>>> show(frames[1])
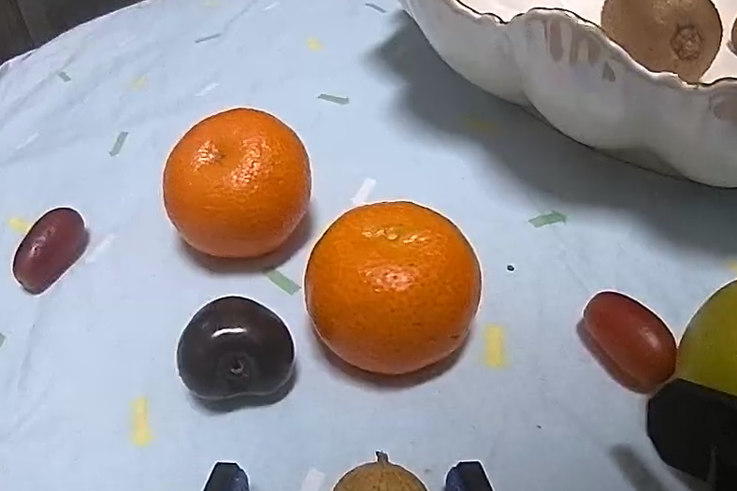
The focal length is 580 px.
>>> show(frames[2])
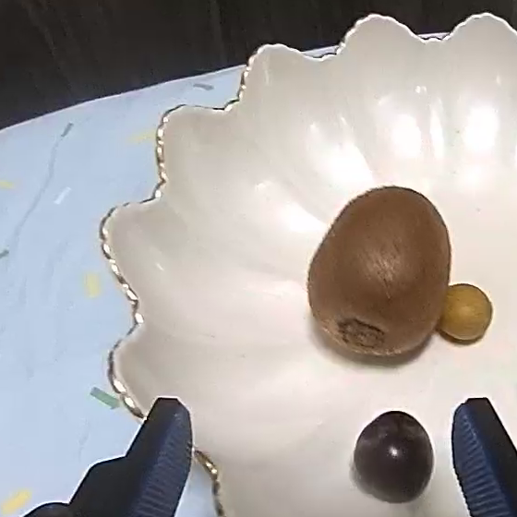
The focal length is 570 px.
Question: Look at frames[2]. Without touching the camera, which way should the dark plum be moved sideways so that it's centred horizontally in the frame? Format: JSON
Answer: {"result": "left"}

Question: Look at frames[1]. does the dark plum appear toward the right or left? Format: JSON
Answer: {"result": "left"}

